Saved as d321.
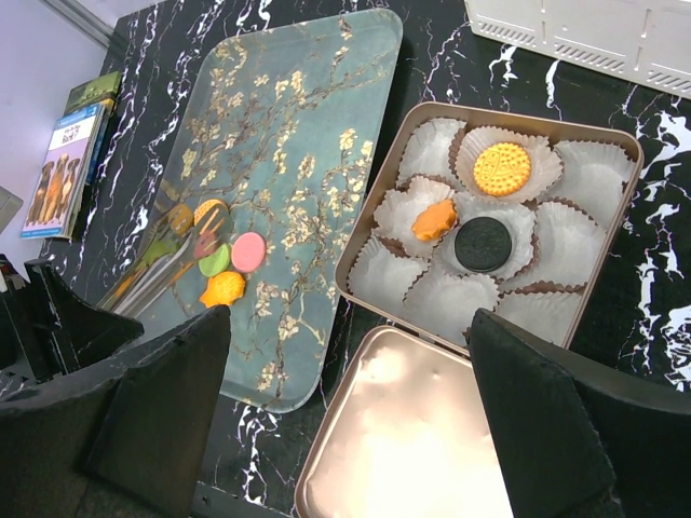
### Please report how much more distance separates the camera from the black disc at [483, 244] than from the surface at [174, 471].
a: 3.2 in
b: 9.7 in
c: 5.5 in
b

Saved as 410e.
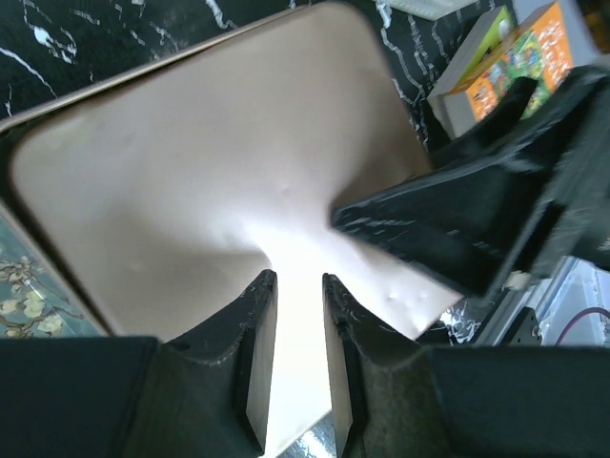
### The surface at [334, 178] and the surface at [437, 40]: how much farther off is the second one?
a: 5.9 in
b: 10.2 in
a

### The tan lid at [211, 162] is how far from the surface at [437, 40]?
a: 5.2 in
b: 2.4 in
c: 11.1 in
c

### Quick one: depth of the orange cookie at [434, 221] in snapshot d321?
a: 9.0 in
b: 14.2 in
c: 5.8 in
b

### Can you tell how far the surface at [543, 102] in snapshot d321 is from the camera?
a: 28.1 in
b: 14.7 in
b

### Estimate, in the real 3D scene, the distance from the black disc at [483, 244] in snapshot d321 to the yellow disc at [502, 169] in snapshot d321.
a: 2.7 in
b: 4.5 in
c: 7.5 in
a

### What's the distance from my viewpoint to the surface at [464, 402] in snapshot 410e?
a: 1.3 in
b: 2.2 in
a

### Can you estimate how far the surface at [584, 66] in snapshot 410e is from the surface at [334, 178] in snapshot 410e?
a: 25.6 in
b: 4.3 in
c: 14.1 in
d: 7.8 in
b

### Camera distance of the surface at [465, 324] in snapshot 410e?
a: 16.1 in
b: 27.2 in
a

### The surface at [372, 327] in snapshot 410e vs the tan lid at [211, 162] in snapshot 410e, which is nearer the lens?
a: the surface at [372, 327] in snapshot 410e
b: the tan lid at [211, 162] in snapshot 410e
a

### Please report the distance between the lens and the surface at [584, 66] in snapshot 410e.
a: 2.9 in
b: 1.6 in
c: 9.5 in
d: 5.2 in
d

